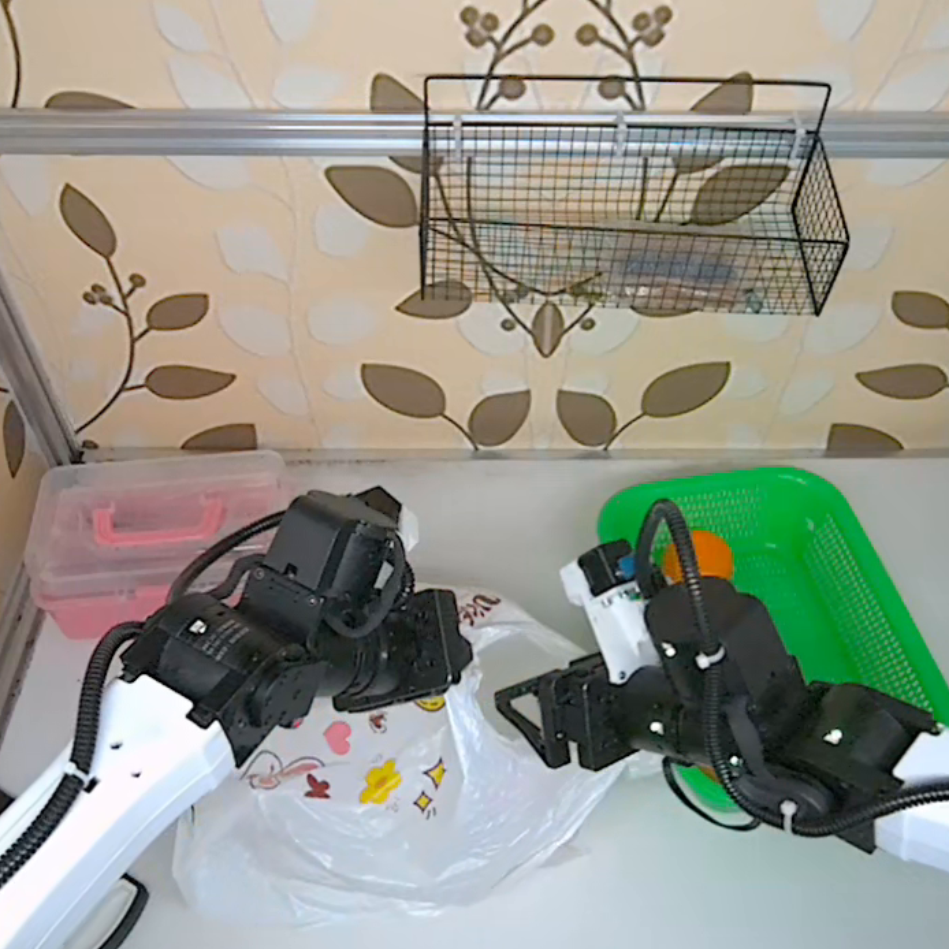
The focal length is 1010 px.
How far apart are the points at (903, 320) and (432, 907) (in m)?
0.816
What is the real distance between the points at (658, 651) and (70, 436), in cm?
93.3
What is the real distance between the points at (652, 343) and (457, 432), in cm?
26.4
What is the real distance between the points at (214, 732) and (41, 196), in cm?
75.7
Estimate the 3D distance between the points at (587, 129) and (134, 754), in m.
0.712
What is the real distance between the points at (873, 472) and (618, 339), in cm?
36.0
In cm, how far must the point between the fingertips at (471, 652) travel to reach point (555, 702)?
10.4
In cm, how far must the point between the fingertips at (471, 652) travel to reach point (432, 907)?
20.4
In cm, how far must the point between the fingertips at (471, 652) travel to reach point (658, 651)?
20.9
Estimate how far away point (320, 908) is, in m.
0.784
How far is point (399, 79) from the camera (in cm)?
92.1
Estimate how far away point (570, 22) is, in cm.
88.2
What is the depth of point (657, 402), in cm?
121.5
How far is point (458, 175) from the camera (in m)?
0.970
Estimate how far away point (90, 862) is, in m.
0.449
